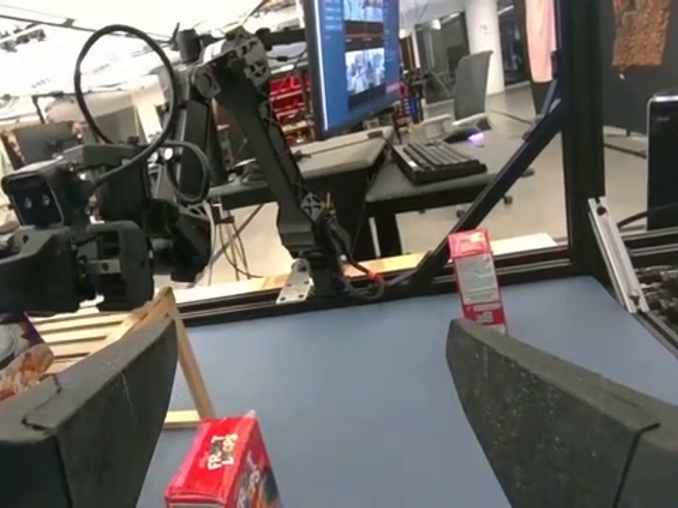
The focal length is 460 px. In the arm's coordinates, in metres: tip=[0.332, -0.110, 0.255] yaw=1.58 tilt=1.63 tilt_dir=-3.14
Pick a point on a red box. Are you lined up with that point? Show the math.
Red box: pixel (471, 246)
Spot straight below the gripper: below the image
Gap right in the image ≈ 0.187 m
Gap up in the image ≈ 0.391 m
Image right, in the arm's axes = (cos(yaw), sin(yaw)) = (cos(1.58), sin(1.58)) = (-0.009, 1.000)
Image up, in the arm's axes = (-sin(yaw), cos(yaw)) = (-1.000, -0.009)
Move = gap right · image right + gap up · image up = 0.187 · (-0.009, 1.000) + 0.391 · (-1.000, -0.009) = (-0.393, 0.183) m
Target = tip + move = (0.332, -0.110) + (-0.393, 0.183) = (-0.061, 0.073) m
Distance to move = √((-0.393)² + 0.183²) = 0.434 m
Lined up (within 0.02 m)? 0.434 ≥ 0.02, so no
